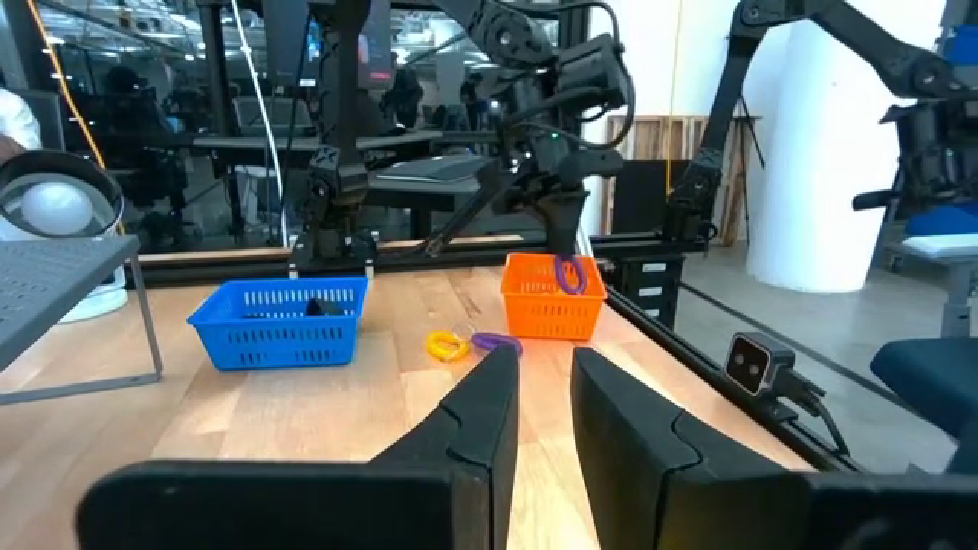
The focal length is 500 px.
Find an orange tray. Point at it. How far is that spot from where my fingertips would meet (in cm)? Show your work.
Where the fingertips would meet: at (539, 366), depth ≈ 11.0 cm
Orange tray: at (547, 313), depth ≈ 52.9 cm
Ahead = object depth - fingertip depth = 52.9 - 11.0 = 41.9 cm
Right of the fingertips ≈ 4.8 cm
Down from the fingertips ≈ 1.8 cm
Distance = sqrt(ahead^2 + right^2 + down^2) = sqrt(41.9^2 + 4.8^2 + 1.8^2) = 42.2 cm
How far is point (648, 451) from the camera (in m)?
0.064
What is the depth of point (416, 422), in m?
0.390
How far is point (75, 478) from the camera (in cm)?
32.8
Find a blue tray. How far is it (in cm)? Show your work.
Position in the image: (255, 329)
Opposite edges: (195, 327), (358, 319)
Span in the image = sqrt((358 - 195)^2 + (327 - 319)^2) = 163 px
Physical span ≈ 14.2 cm
Depth = focal length * physical span / span in the image = 500 * 14.2 / 163 = 43.6 cm
